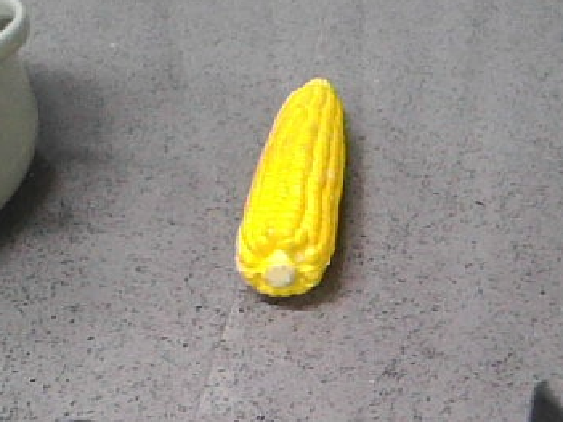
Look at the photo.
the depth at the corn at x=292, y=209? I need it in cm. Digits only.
38.0
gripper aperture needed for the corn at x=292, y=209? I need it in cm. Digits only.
4.6
